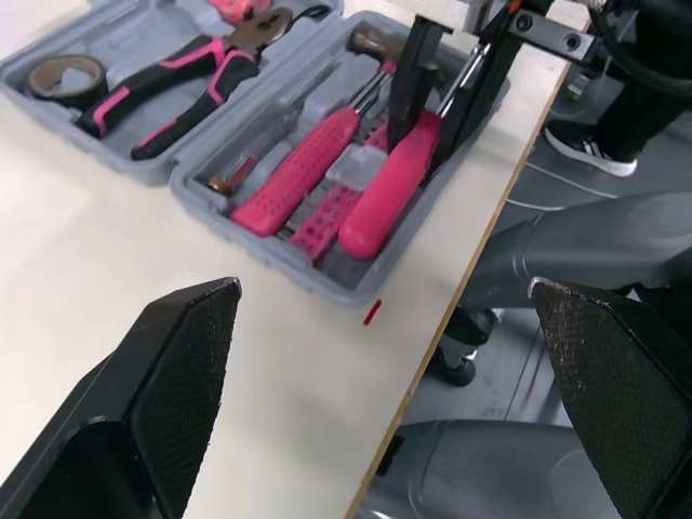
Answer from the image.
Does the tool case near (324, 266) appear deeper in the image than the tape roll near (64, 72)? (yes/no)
No
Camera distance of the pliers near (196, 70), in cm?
26.9 cm from the camera.
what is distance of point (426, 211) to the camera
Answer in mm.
The depth is 233 mm.
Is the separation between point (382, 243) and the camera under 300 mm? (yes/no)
Yes
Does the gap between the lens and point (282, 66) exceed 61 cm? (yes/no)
No
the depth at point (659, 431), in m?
Maybe 0.062 m.
